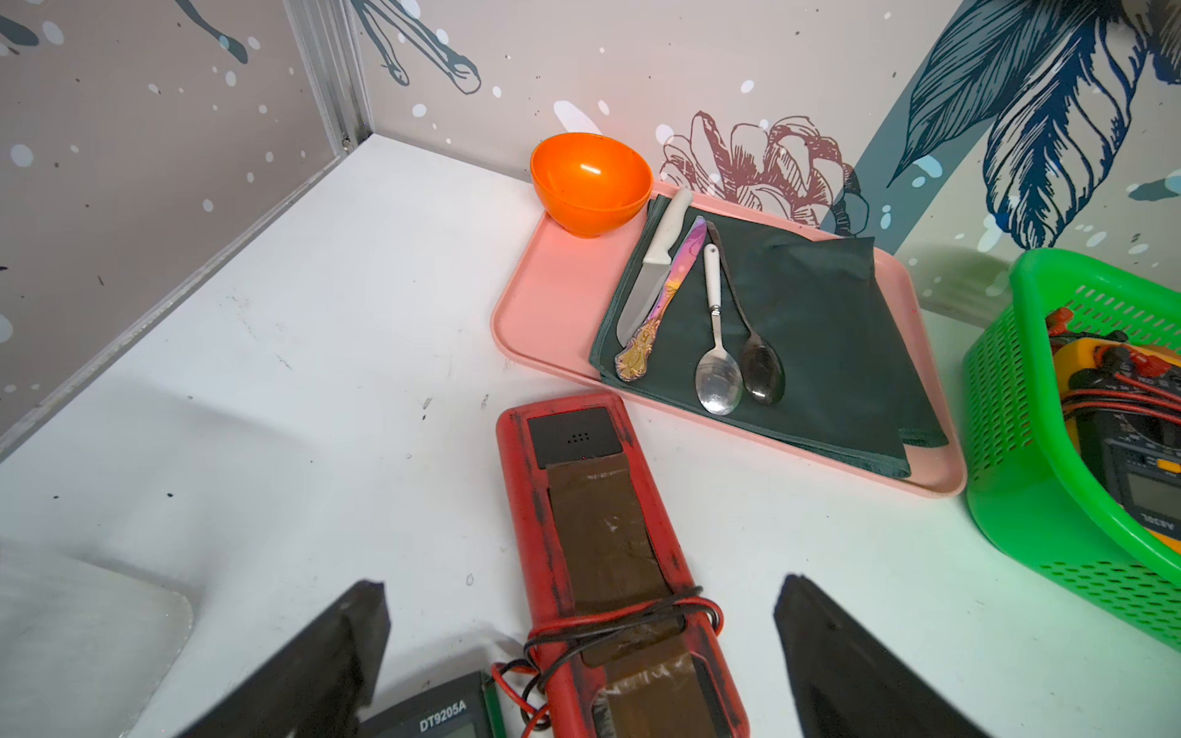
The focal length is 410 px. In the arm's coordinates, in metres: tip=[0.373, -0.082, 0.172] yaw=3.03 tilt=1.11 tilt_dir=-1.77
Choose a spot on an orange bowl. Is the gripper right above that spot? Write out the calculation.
Orange bowl: at (592, 178)
Where the gripper would land: (541, 639)
Error right in the picture ≈ 0.030 m
Error up in the picture ≈ 0.362 m
Picture right, in the arm's axes = (cos(yaw), sin(yaw)) = (cos(3.03), sin(3.03)) = (-0.994, 0.111)
Picture up, in the arm's axes = (-sin(yaw), cos(yaw)) = (-0.111, -0.994)
Move = error right · picture right + error up · picture up = 0.030 · (-0.994, 0.111) + 0.362 · (-0.111, -0.994) = (-0.070, -0.356) m
Target = tip + move = (0.373, -0.082) + (-0.070, -0.356) = (0.303, -0.438) m
Length of the move = √((-0.070)² + (-0.356)²) = 0.363 m
Lined up (within 0.02 m)? 0.363 ≥ 0.02, so no
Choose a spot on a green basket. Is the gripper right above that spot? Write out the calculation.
Green basket: at (1052, 518)
Where the gripper would land: (541, 639)
Error right in the picture ≈ 0.310 m
Error up in the picture ≈ 0.061 m
Picture right, in the arm's axes = (cos(yaw), sin(yaw)) = (cos(3.03), sin(3.03)) = (-0.994, 0.111)
Picture up, in the arm's axes = (-sin(yaw), cos(yaw)) = (-0.111, -0.994)
Move = error right · picture right + error up · picture up = 0.310 · (-0.994, 0.111) + 0.061 · (-0.111, -0.994) = (-0.315, -0.026) m
Target = tip + move = (0.373, -0.082) + (-0.315, -0.026) = (0.058, -0.108) m
Length of the move = √((-0.315)² + (-0.026)²) = 0.316 m
Lined up (within 0.02 m)? 0.316 ≥ 0.02, so no
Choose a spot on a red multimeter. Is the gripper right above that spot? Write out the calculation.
Red multimeter: at (555, 434)
Where the gripper would land: (541, 639)
Error right in the picture ≈ 0.004 m
Error up in the picture ≈ 0.099 m
Picture right, in the arm's axes = (cos(yaw), sin(yaw)) = (cos(3.03), sin(3.03)) = (-0.994, 0.111)
Picture up, in the arm's axes = (-sin(yaw), cos(yaw)) = (-0.111, -0.994)
Move = error right · picture right + error up · picture up = 0.004 · (-0.994, 0.111) + 0.099 · (-0.111, -0.994) = (-0.015, -0.098) m
Target = tip + move = (0.373, -0.082) + (-0.015, -0.098) = (0.358, -0.180) m
Length of the move = √((-0.015)² + (-0.098)²) = 0.099 m
Lined up (within 0.02 m)? 0.099 ≥ 0.02, so no
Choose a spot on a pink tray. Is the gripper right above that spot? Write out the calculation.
Pink tray: at (547, 316)
Where the gripper would land: (541, 639)
Error right in the picture ≈ -0.004 m
Error up in the picture ≈ 0.219 m
Picture right, in the arm's axes = (cos(yaw), sin(yaw)) = (cos(3.03), sin(3.03)) = (-0.994, 0.111)
Picture up, in the arm's axes = (-sin(yaw), cos(yaw)) = (-0.111, -0.994)
Move = error right · picture right + error up · picture up = -0.004 · (-0.994, 0.111) + 0.219 · (-0.111, -0.994) = (-0.020, -0.218) m
Target = tip + move = (0.373, -0.082) + (-0.020, -0.218) = (0.353, -0.300) m
Length of the move = √((-0.020)² + (-0.218)²) = 0.219 m
Lined up (within 0.02 m)? 0.219 ≥ 0.02, so no
